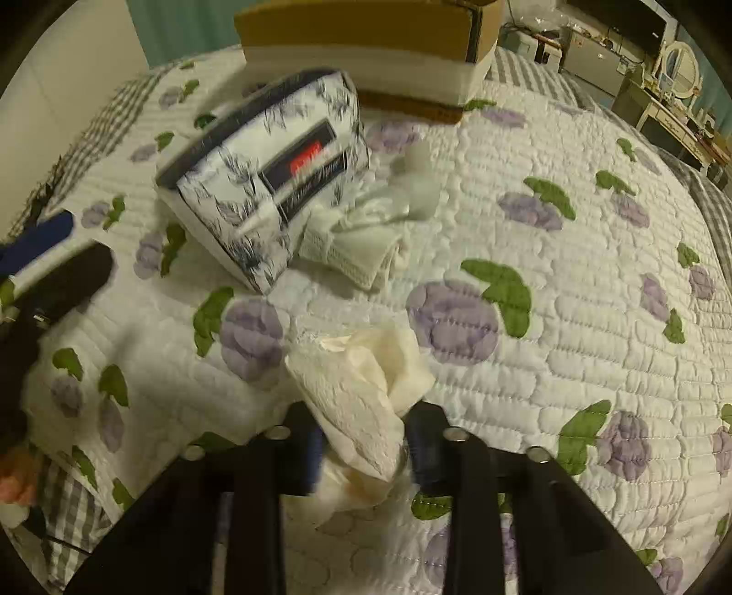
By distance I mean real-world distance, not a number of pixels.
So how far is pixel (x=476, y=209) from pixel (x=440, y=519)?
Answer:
about 17.4 cm
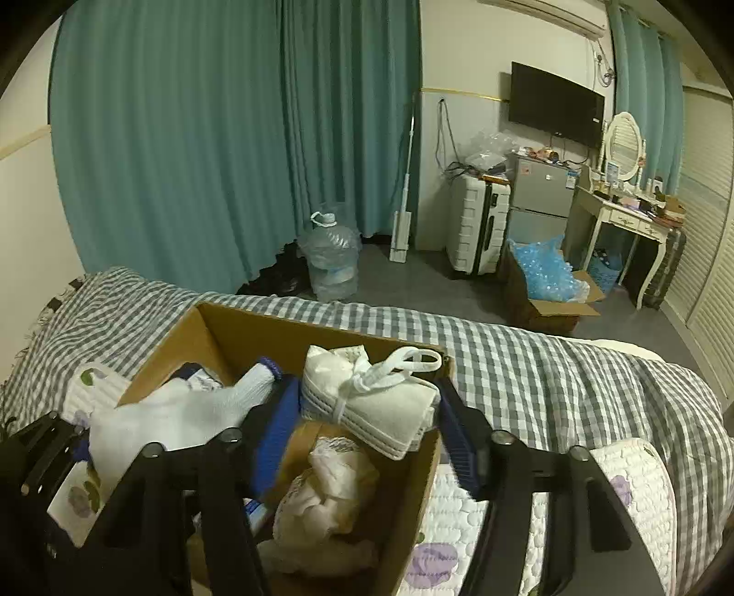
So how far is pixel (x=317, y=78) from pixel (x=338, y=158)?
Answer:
about 60.3 cm
